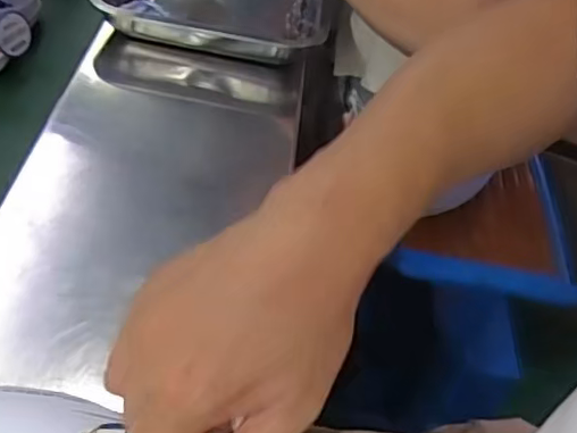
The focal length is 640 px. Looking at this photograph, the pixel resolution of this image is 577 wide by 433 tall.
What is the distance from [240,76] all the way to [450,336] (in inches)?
21.10

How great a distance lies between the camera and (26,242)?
489mm

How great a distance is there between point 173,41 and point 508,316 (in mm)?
645

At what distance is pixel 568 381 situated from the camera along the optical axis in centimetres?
102.4

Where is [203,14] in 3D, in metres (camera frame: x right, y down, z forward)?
(-0.103, -0.243, 0.748)

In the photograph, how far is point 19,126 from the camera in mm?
637

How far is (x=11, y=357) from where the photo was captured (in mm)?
427

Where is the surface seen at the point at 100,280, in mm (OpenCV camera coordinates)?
(-143, 47, 480)

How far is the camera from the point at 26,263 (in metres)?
0.474

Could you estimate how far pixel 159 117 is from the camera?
0.654 metres

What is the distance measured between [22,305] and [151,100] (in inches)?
11.75

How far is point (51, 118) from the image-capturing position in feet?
1.876

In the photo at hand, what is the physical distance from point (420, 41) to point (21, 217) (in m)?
0.380

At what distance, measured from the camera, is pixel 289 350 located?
10.30 inches

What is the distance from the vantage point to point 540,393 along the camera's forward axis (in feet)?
3.383

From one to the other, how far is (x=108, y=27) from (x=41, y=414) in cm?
45.9

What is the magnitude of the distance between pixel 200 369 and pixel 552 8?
25.4 cm

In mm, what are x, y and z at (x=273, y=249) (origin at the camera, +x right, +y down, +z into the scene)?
(-7, 13, 270)
